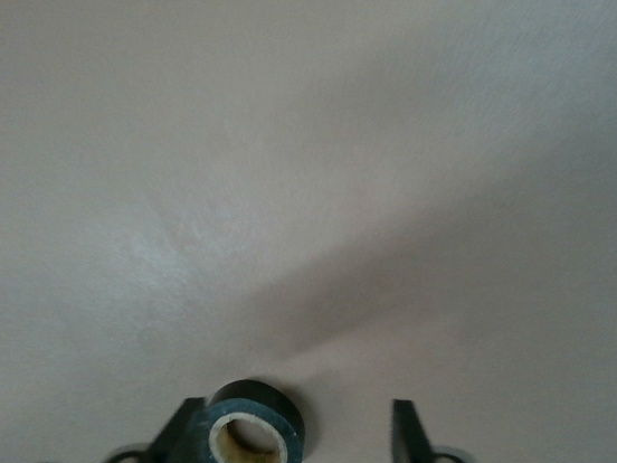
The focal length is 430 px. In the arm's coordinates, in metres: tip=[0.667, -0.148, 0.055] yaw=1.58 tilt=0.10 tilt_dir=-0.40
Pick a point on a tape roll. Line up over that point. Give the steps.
Tape roll: pixel (253, 436)
Where the gripper would land: (309, 377)
Gap right in the image ≈ -0.030 m
Gap up in the image ≈ -0.034 m
Image right, in the arm's axes = (cos(yaw), sin(yaw)) = (cos(1.58), sin(1.58)) = (-0.009, 1.000)
Image up, in the arm's axes = (-sin(yaw), cos(yaw)) = (-1.000, -0.009)
Move = gap right * image right + gap up * image up = -0.030 * (-0.009, 1.000) + (-0.034) * (-1.000, -0.009) = (0.034, -0.030) m
Goal = tip + move = (0.667, -0.148) + (0.034, -0.030) = (0.701, -0.178) m
Distance to move = sqrt(0.034^2 + (-0.030)^2) = 0.045 m
Already lined up (within 0.02 m)? 0.045 >= 0.02, so no
